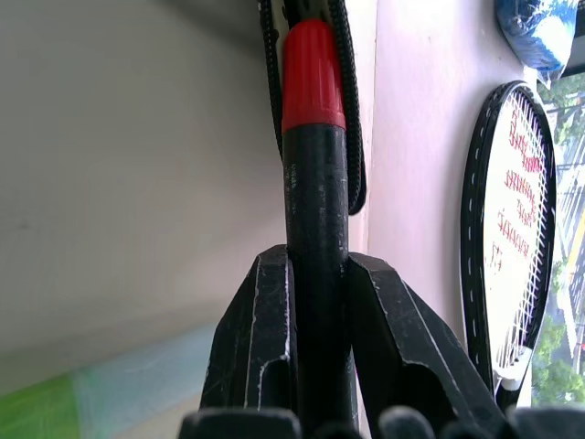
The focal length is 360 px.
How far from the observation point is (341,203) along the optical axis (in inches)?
3.57

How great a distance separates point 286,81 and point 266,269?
0.052 m

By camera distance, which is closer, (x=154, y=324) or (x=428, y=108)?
(x=154, y=324)

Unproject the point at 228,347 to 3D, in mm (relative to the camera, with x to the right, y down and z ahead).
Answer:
(-10, 22, 61)

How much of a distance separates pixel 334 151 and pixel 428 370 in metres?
0.055

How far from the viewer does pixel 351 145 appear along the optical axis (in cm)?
10.0

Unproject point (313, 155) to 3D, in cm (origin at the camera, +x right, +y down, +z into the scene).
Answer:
(0.6, -1.6, 9.0)

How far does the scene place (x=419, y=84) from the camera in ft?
0.874

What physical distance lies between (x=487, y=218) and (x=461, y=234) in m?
0.041

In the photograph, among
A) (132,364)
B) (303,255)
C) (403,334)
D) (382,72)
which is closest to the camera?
(403,334)

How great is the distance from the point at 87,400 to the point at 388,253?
0.182 m

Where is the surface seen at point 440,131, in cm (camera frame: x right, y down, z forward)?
(12.1, -7.1, 28.8)

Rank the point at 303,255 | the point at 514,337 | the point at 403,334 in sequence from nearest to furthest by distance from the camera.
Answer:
the point at 403,334
the point at 303,255
the point at 514,337

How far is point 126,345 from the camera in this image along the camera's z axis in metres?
0.124

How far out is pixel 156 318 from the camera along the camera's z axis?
0.131m

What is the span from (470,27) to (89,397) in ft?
1.286

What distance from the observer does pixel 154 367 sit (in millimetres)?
127

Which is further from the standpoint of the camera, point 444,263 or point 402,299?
point 444,263

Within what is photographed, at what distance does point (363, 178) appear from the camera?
0.348 ft

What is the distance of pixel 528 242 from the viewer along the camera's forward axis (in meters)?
0.370

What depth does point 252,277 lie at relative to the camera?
0.078 metres

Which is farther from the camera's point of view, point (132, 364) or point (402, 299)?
point (132, 364)

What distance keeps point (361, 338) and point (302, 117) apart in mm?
55
